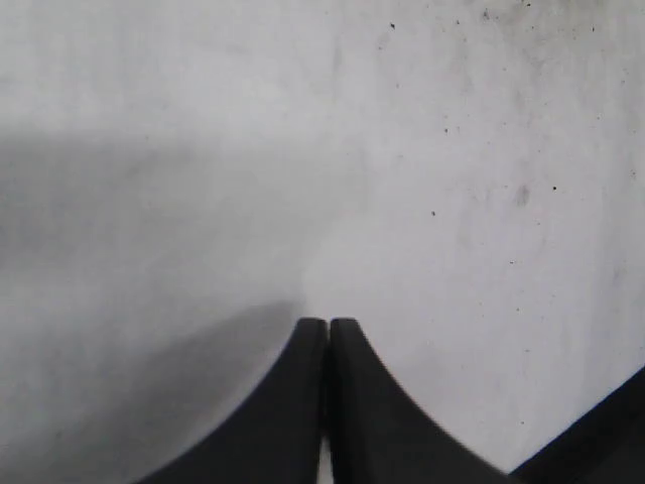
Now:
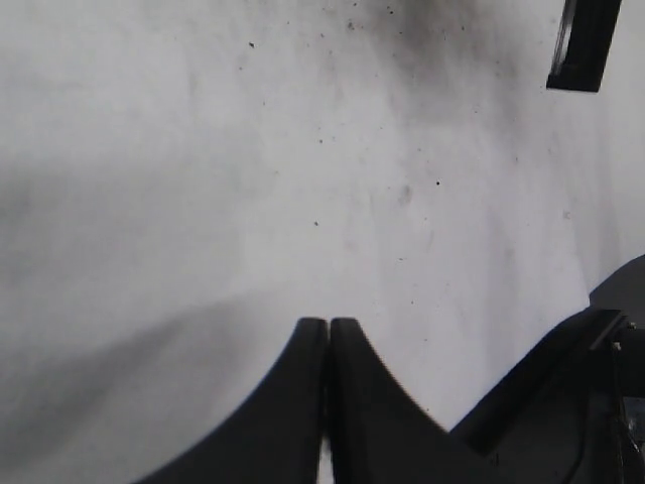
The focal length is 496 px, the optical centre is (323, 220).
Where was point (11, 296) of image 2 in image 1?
[168, 245]
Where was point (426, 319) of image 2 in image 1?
[530, 329]
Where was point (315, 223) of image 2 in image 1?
[432, 213]
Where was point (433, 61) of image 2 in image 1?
[562, 59]
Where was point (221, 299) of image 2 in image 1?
[342, 277]
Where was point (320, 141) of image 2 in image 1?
[446, 130]
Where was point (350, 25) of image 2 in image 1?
[485, 14]
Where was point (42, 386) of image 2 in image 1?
[185, 335]
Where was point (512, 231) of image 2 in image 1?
[623, 249]
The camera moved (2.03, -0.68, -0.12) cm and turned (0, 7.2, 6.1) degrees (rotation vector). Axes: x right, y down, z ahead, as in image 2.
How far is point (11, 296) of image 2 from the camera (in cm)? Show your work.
Match in image 1: (168, 245)
Lens distortion: small
Without the rotation = (168, 245) rotated by (0, -7.2, -6.1) degrees = (100, 267)
Parallax in x = 100 - 11 = 89 px
Pixels from centre = 100 - 323 = -223 px
Depth = (focal length * move right - pixels from centre * move ahead) / parallax = (496 * 2.03 - (-223) * (-0.12)) / 89 = (1006.88 - 26.76) / 89 = 980.12 / 89 = 11.0 cm
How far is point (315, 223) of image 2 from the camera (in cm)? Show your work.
Match in image 1: (432, 213)
Lens distortion: small
Without the rotation = (432, 213) rotated by (0, -7.2, -6.1) degrees = (367, 205)
Parallax in x = 367 - 315 = 52 px
Pixels from centre = 367 - 323 = 44 px
Depth = (focal length * move right - pixels from centre * move ahead) / parallax = (496 * 2.03 - 44 * (-0.12)) / 52 = (1006.88 - (-5.28)) / 52 = 1012.16 / 52 = 19.5 cm
